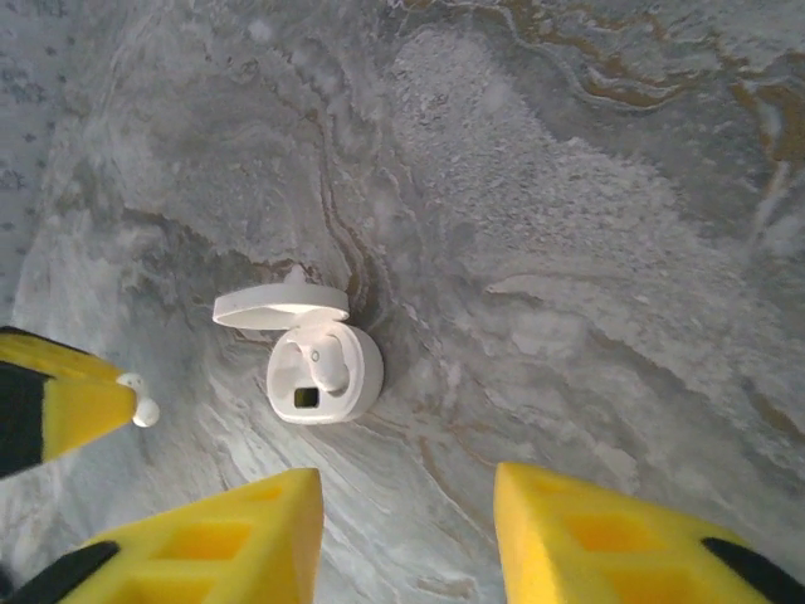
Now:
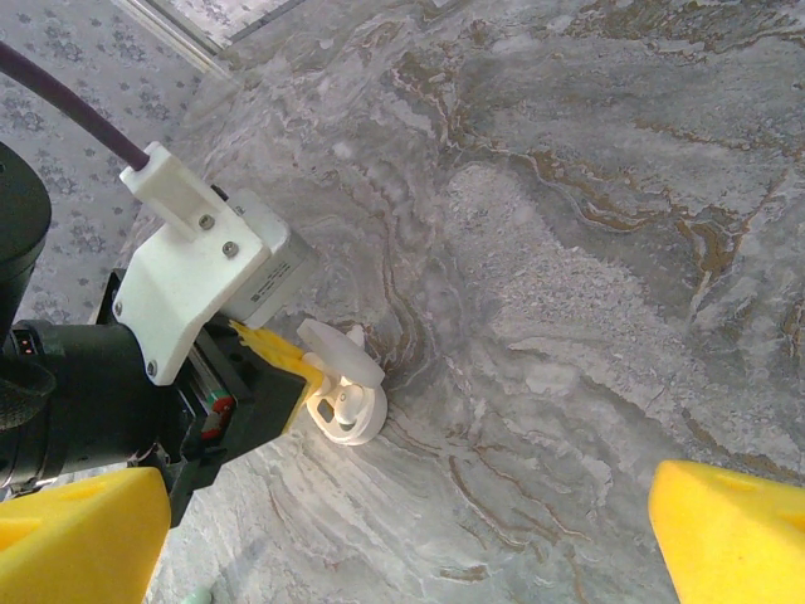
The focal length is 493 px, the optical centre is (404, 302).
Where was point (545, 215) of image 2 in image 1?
[527, 95]
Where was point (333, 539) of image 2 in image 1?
hidden
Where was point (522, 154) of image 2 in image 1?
[491, 5]
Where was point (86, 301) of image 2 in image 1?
[16, 249]
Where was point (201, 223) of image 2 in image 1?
moved
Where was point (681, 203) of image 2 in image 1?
[737, 53]
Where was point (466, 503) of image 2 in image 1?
[443, 499]
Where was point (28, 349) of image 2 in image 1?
moved
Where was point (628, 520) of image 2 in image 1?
hidden
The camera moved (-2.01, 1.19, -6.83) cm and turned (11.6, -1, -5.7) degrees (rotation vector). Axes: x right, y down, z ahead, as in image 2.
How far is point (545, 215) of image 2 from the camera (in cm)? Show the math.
Match in image 1: (527, 95)
Lens distortion: small
With the camera's turn undone = (527, 95) rotated by (-11.6, 1, 5.7) degrees = (543, 216)
Parallax in x = 543 - 545 = -2 px, too small to triangulate
Depth: about 25.6 cm
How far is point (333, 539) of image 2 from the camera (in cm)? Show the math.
Match in image 1: hidden, so can't triangulate
Depth: about 26.2 cm
